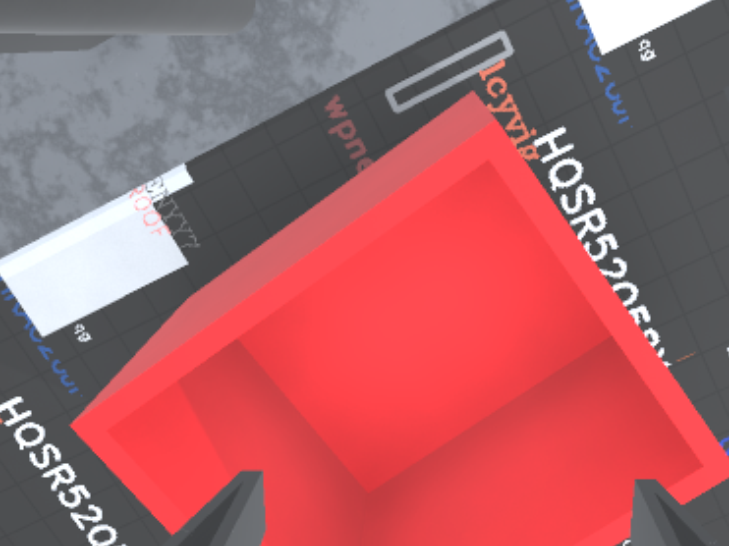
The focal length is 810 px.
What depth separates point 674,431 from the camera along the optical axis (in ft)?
0.634

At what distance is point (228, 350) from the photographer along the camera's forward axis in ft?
0.847

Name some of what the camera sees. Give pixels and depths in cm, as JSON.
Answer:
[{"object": "bin", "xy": [407, 407], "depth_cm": 27.1}]

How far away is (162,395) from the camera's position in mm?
211

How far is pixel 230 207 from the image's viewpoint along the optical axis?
26.0 cm

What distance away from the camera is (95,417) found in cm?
18.3

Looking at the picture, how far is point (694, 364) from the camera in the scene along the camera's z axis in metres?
0.262

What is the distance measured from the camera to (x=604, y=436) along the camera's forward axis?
8.35 inches
